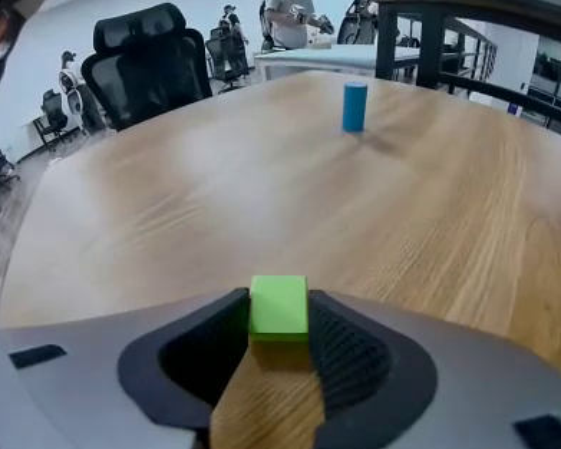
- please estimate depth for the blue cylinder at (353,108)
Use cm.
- 24.0 centimeters
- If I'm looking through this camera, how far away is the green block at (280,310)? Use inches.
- 4.7 inches
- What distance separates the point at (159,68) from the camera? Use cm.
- 66.2 centimeters
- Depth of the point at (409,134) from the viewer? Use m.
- 0.252 meters
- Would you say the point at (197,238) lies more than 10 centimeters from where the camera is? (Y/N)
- Y
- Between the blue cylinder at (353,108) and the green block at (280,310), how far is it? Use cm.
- 24.6 centimeters
